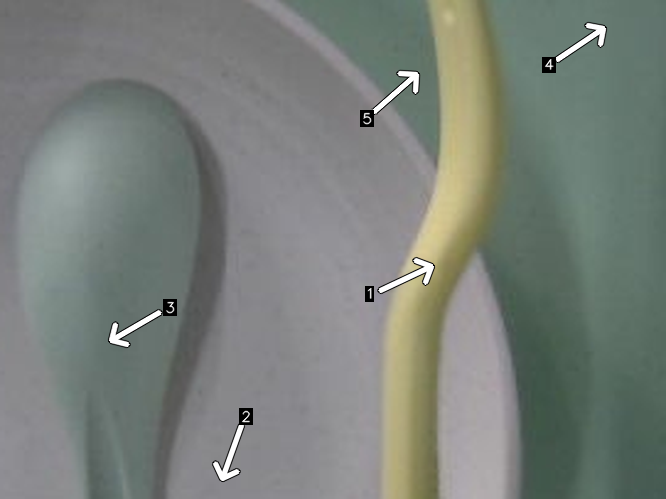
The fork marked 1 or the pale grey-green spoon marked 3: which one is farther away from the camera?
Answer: the pale grey-green spoon
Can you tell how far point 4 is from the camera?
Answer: around 221 mm
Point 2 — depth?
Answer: around 227 mm
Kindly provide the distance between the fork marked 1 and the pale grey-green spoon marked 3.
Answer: around 87 mm
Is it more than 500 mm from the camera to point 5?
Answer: no
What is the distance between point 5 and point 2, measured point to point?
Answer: around 89 mm
